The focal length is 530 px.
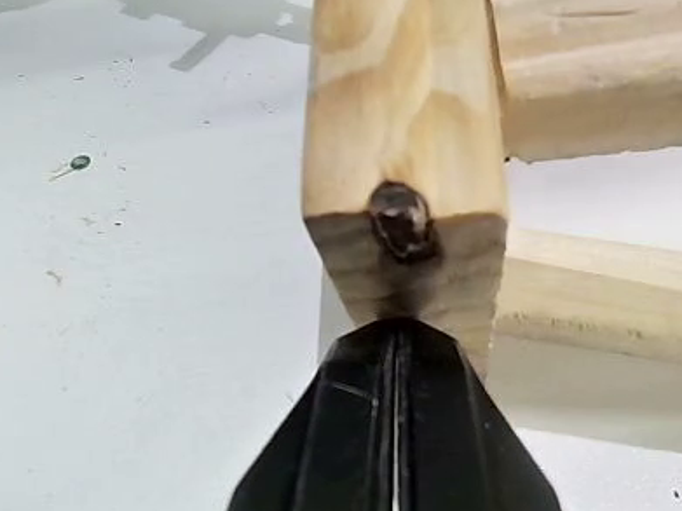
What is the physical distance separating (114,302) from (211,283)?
0.132 feet

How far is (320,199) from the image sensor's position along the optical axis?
0.077 metres

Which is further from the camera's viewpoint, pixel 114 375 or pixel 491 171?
pixel 114 375

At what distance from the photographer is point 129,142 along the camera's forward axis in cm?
29.4

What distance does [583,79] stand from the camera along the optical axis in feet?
0.278

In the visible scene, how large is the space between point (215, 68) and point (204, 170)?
81 millimetres

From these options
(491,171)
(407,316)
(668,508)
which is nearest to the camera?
(491,171)

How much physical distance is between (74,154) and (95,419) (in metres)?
0.150

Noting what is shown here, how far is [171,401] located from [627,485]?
16.4cm

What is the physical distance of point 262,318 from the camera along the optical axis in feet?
0.720

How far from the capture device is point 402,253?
0.081m

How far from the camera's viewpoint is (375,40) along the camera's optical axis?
0.284 ft

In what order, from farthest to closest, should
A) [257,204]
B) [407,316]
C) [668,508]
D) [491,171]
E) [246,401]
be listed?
[257,204] → [246,401] → [668,508] → [407,316] → [491,171]

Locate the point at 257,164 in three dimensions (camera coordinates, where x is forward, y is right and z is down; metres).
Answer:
(0.273, -0.041, -0.044)

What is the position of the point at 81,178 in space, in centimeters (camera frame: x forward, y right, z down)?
(28.2, -12.6, -3.7)

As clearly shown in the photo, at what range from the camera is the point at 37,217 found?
0.269 meters

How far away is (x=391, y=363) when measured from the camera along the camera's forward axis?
78mm

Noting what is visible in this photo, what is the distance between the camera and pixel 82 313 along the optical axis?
232 millimetres

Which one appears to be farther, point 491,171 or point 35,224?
point 35,224

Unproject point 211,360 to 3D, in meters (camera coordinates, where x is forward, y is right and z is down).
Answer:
(0.211, -0.050, 0.041)

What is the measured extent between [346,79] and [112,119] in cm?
25.8

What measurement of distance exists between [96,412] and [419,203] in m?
0.178
